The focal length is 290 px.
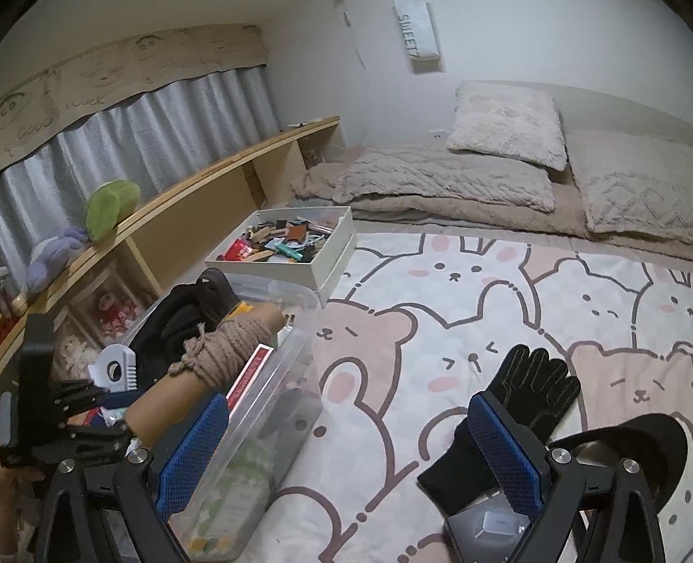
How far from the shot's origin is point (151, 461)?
0.061 meters

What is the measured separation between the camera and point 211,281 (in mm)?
396

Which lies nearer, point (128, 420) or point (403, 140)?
point (128, 420)

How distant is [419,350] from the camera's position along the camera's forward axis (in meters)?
0.482

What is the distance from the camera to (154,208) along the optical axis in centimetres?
58.9

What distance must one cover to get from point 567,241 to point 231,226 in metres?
1.139

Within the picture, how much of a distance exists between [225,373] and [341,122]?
1277mm

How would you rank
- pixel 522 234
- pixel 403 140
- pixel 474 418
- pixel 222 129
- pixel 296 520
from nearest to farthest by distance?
1. pixel 474 418
2. pixel 296 520
3. pixel 522 234
4. pixel 222 129
5. pixel 403 140

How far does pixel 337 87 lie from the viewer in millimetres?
1118

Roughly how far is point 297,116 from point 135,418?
56.87 inches

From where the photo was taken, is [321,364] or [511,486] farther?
[321,364]

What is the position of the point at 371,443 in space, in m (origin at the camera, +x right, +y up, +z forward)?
(0.035, -0.222, 0.361)

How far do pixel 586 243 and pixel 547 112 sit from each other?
45.8 centimetres

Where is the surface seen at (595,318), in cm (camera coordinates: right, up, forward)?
(46.7, -5.5, 40.3)

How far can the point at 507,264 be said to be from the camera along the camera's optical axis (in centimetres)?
58.9

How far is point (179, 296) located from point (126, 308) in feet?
1.396

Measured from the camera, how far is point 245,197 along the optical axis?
1.147m

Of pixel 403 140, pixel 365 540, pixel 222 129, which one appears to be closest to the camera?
pixel 365 540

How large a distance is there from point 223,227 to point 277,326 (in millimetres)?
895

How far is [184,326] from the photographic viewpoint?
0.348 m

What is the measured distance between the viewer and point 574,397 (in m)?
0.295

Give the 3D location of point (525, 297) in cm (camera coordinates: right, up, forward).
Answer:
(34.8, -2.5, 50.0)

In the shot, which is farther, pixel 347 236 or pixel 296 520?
pixel 347 236
